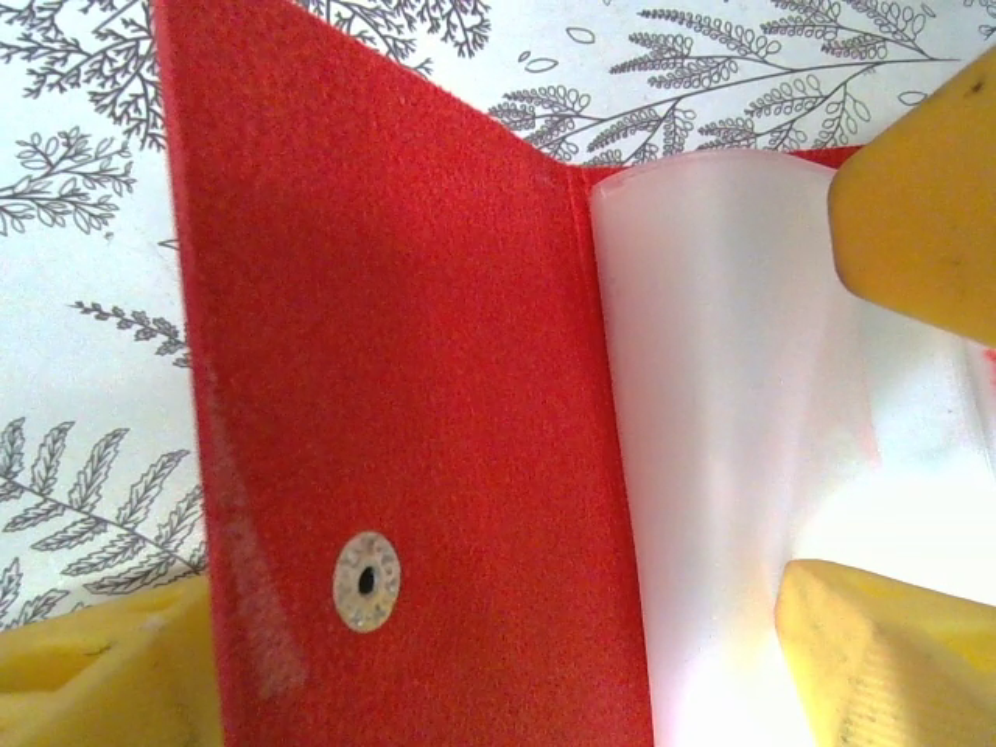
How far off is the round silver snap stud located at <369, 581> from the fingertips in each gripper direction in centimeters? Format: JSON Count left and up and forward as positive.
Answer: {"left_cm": 1.3, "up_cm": 3.2, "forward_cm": -2.9}
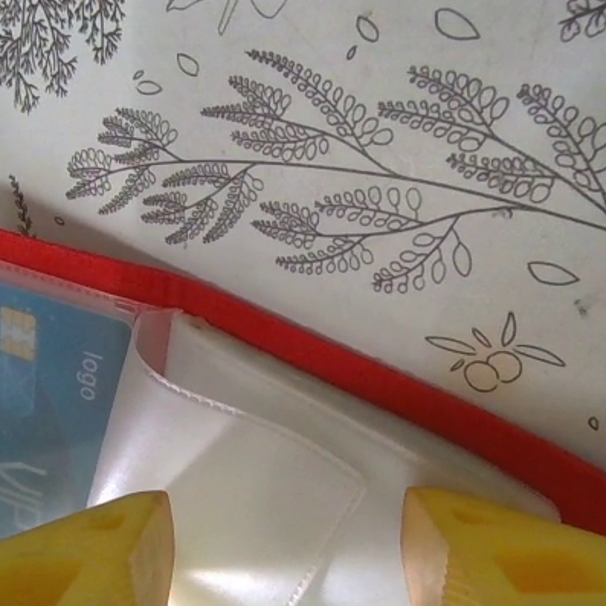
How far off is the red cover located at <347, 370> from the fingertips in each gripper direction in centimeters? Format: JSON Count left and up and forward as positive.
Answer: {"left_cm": -1.0, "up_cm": 1.7, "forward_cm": 1.6}
